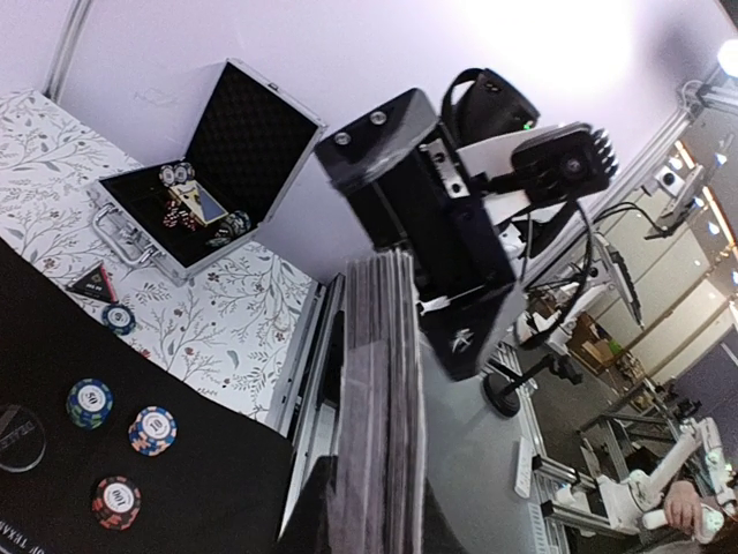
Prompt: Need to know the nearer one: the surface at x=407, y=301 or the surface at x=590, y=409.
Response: the surface at x=407, y=301

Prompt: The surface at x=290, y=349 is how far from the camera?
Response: 0.536m

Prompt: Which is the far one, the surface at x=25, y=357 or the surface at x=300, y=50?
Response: the surface at x=300, y=50

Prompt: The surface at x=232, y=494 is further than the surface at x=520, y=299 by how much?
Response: 0.116m

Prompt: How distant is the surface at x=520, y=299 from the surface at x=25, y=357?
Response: 0.427m

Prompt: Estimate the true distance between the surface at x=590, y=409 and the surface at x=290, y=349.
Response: 4.101m

